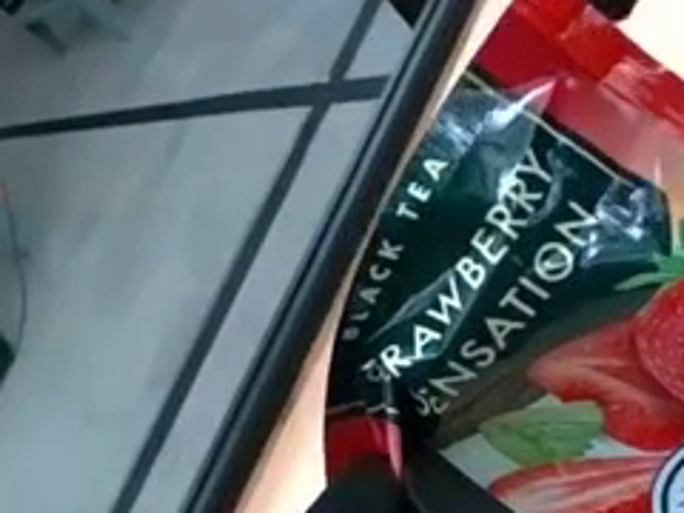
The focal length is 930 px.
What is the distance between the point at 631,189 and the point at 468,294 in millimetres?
21

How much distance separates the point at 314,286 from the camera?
0.515 metres

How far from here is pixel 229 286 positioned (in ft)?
6.992

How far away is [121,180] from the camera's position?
9.230ft

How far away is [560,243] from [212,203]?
2314 mm

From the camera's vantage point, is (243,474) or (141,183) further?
(141,183)

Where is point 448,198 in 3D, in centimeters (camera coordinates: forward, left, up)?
(10.4, -1.2, 0.6)

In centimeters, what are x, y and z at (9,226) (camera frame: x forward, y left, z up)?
(306.2, 110.7, 9.6)

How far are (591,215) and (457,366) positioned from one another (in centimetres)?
2.2

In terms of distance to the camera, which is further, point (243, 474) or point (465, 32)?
point (465, 32)

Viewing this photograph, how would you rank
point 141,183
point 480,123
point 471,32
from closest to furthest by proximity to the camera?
point 480,123
point 471,32
point 141,183

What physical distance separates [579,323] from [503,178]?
0.018 metres

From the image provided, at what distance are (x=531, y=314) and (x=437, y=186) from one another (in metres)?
0.018

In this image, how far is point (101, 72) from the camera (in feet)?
11.136

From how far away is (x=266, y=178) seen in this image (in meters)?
2.278

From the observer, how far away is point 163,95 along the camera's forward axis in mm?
2940

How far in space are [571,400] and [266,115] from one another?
238.3 centimetres

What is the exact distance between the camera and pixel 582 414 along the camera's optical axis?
105 mm

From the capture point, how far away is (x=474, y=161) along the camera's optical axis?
0.341 feet

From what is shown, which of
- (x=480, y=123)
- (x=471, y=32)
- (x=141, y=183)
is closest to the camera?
(x=480, y=123)

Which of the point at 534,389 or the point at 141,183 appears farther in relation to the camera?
the point at 141,183

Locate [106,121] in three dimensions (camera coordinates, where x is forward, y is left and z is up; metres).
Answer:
(3.132, 0.792, 0.450)

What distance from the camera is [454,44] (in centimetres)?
57.1
